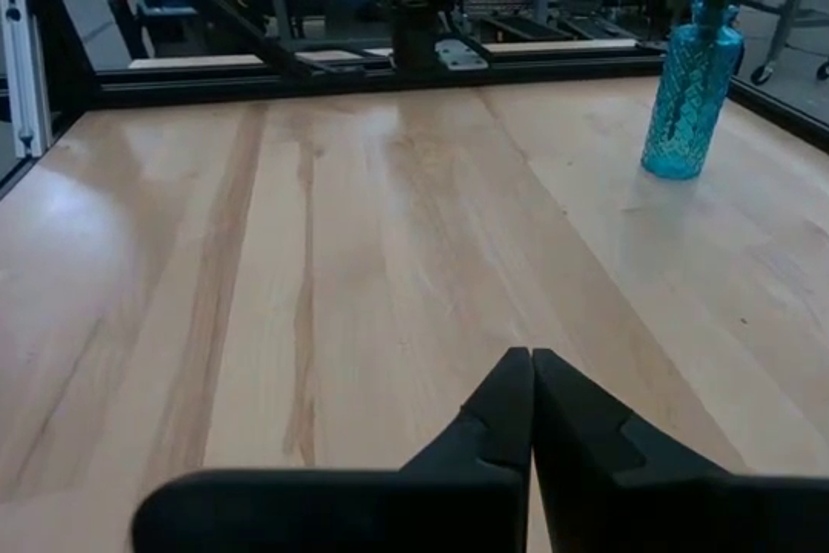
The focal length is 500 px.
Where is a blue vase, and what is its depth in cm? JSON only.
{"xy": [706, 40], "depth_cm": 37.5}
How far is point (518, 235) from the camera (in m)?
0.360
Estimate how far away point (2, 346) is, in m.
0.263
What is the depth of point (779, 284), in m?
0.325
